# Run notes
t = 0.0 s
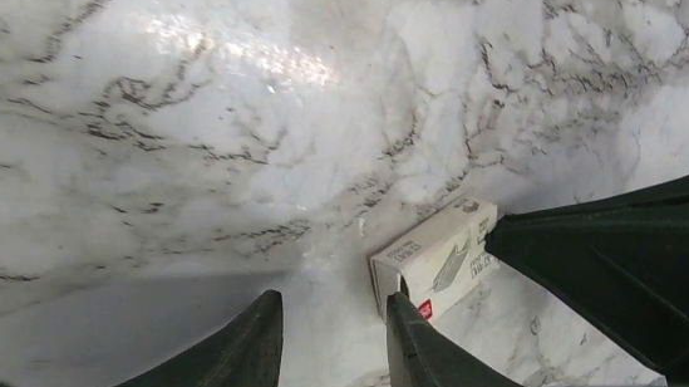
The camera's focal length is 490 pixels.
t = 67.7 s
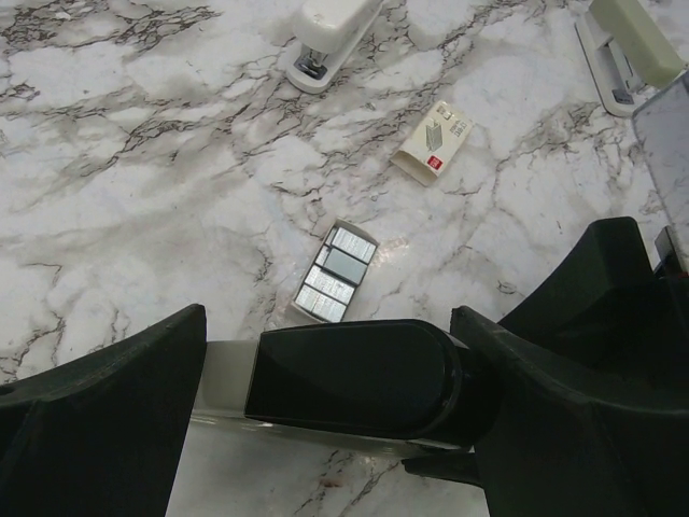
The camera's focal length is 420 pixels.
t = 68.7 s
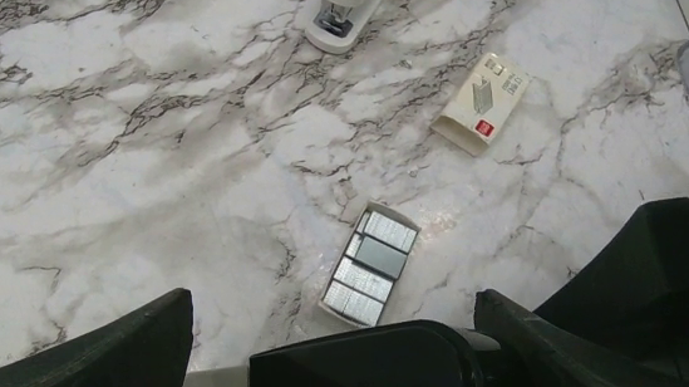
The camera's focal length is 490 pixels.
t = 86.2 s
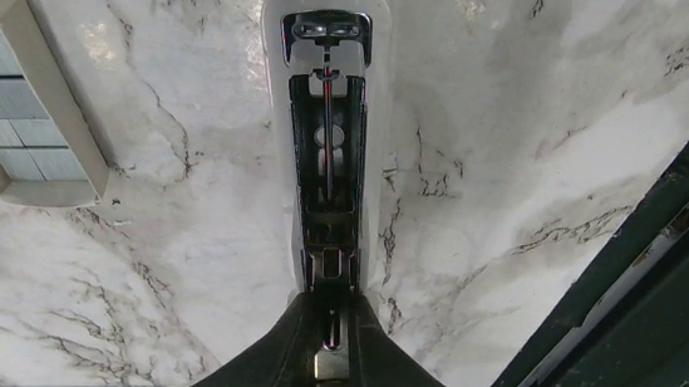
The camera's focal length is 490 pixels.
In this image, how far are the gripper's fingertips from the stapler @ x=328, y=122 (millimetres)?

About 59 millimeters from the stapler @ x=328, y=122.

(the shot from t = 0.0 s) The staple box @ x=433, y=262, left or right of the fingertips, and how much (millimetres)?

35 millimeters right.

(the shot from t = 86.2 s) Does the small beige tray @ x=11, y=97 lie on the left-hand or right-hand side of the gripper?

From what I can see, left.

